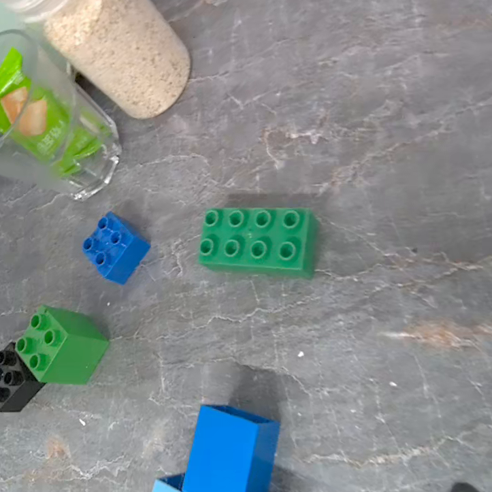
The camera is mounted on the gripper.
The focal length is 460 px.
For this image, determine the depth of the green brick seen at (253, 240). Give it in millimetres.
Approx. 252 millimetres

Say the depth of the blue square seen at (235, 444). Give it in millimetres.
Approx. 214 millimetres

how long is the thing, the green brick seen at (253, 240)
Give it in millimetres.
Approx. 65 millimetres

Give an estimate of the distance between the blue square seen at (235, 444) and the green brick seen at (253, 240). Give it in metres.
Approx. 0.098 metres

